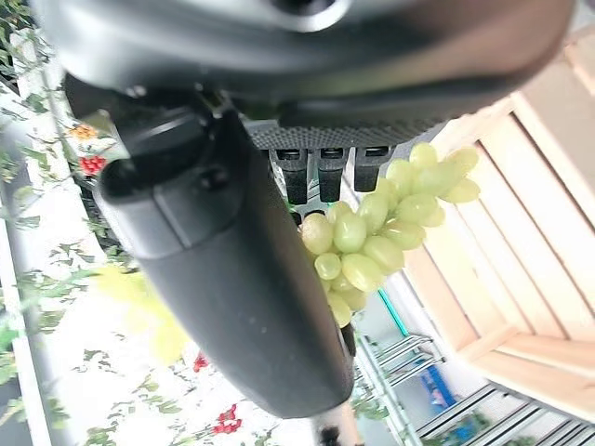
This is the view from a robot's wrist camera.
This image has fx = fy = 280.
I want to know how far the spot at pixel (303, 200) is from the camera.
Around 14.8 centimeters
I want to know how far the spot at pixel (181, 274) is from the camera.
Around 6.2 centimeters
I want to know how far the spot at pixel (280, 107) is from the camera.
Around 5.8 centimeters
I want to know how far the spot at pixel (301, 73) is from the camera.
Around 4.9 centimeters
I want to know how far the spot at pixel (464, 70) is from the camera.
Around 5.1 centimeters
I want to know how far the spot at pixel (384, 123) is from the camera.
Around 6.7 centimeters
